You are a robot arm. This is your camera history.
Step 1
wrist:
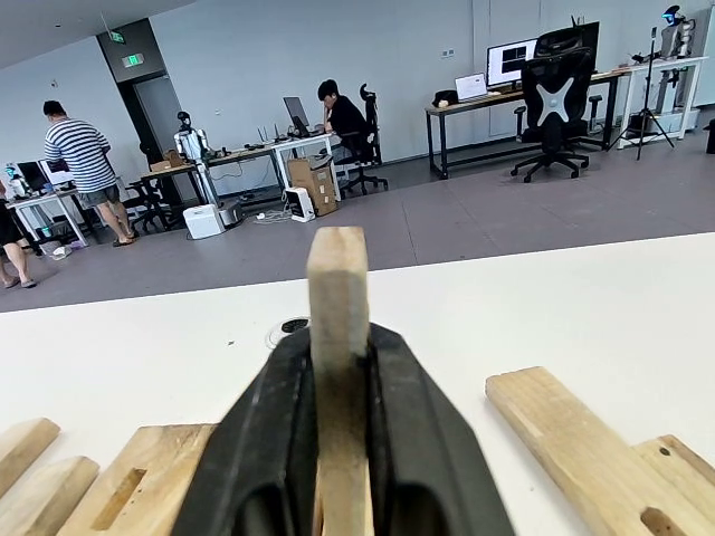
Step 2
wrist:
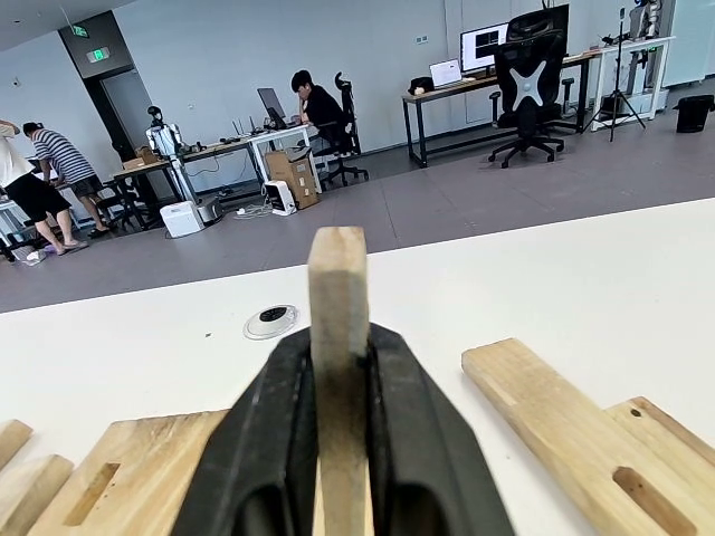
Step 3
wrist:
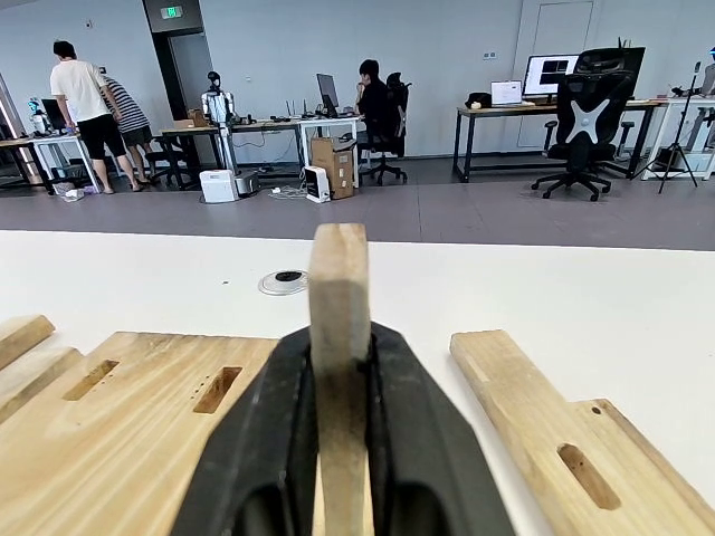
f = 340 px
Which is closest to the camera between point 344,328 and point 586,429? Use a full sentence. Of point 344,328 and point 586,429, the camera is closer to point 344,328.
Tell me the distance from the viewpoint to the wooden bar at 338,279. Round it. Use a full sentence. As far as I can tell, the wooden bar at 338,279 is 3 inches from the camera.
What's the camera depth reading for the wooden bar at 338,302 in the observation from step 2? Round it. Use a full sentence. From the lens, the wooden bar at 338,302 in the observation from step 2 is about 3 inches away.
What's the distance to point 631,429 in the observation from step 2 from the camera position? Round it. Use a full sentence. The depth of point 631,429 in the observation from step 2 is 6 inches.
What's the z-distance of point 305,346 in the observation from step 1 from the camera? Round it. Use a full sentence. In camera coordinates, point 305,346 in the observation from step 1 has a depth of 3 inches.
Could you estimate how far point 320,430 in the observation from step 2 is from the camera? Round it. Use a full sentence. The estimated depth of point 320,430 in the observation from step 2 from the camera is 3 inches.
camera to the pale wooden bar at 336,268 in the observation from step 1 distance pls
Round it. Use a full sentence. The z-distance from the camera to the pale wooden bar at 336,268 in the observation from step 1 is 3 inches.
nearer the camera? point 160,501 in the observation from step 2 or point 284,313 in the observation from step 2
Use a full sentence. Comparing point 160,501 in the observation from step 2 and point 284,313 in the observation from step 2, the smaller distance from the camera belongs to point 160,501 in the observation from step 2.
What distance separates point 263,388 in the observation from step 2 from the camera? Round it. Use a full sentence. Point 263,388 in the observation from step 2 appears at a camera distance of 3 inches.
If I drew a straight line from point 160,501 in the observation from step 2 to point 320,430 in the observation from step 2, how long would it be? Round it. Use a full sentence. The estimated distance from point 320,430 in the observation from step 2 to point 160,501 in the observation from step 2 is 5 inches.
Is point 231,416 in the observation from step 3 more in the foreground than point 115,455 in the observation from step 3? yes
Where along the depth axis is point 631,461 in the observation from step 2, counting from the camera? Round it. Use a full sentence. As far as I can tell, point 631,461 in the observation from step 2 is 6 inches from the camera.
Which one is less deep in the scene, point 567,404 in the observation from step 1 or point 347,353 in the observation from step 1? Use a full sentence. Comparing how far point 567,404 in the observation from step 1 and point 347,353 in the observation from step 1 are from the camera, the nearer is point 347,353 in the observation from step 1.
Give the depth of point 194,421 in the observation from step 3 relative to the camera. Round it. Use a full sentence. The image puts point 194,421 in the observation from step 3 at a depth of 6 inches.
